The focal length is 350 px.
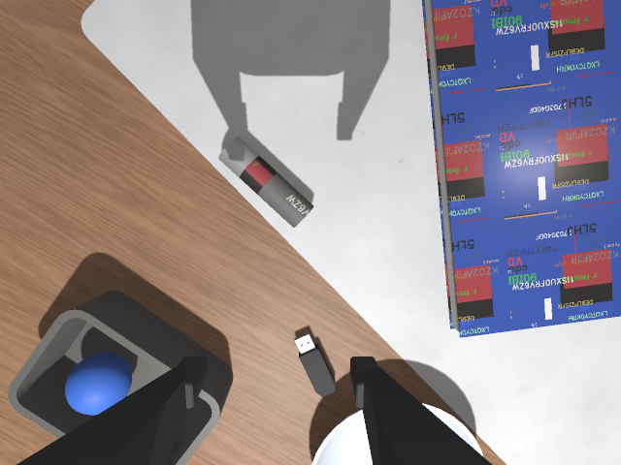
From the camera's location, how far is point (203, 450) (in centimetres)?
27.2

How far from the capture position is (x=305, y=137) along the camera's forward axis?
24.7 cm

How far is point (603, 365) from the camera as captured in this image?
0.272 metres

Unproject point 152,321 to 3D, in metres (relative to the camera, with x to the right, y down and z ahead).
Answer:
(-0.114, 0.064, 0.250)

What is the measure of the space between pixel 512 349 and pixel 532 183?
0.422 feet

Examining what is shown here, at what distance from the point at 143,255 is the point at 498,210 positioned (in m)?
0.255

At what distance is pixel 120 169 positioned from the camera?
9.71 inches

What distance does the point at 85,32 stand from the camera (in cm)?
23.6

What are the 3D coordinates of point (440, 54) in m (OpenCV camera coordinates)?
(0.085, -0.117, 0.226)

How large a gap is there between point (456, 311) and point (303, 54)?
0.214 meters

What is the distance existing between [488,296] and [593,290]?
76 mm

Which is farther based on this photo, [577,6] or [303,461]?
[303,461]

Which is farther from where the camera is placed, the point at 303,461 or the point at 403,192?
the point at 303,461

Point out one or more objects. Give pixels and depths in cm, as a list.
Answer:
- book (527, 159): 23.5 cm
- plug (315, 365): 25.6 cm
- battery (265, 181): 22.9 cm
- ball (98, 383): 22.4 cm
- tray (137, 335): 22.5 cm

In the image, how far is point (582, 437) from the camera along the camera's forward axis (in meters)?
0.278

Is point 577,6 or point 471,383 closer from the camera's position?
point 577,6

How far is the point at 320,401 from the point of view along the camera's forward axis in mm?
270

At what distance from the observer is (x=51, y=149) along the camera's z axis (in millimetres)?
244
